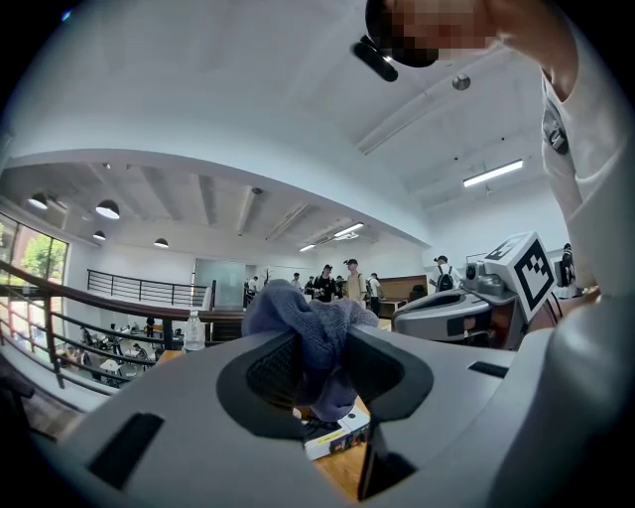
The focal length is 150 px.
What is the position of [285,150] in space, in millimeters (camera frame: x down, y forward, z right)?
(-1104, 1408, -349)

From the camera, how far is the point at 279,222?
5.440 metres

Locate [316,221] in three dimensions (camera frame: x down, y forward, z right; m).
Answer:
(-1.076, 5.083, -0.064)

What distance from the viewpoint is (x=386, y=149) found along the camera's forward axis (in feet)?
7.303

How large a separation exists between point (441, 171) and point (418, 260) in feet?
7.897

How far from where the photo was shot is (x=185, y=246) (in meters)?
4.615

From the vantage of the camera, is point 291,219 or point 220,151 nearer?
point 220,151

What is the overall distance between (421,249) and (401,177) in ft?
6.933

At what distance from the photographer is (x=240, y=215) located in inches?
194.56

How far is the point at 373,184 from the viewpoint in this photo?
222.3 cm

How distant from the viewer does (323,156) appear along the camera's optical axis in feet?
5.639

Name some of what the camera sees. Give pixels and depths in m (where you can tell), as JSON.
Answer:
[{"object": "cloth", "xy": [312, 337], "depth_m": 0.086}, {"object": "stove", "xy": [337, 435]}]

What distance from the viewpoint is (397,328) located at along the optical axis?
0.149 meters

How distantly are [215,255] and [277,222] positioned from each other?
2.829 meters

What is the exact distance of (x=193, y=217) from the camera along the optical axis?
14.872 ft

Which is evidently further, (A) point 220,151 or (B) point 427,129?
(B) point 427,129

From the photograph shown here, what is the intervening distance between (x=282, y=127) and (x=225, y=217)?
465.8 cm
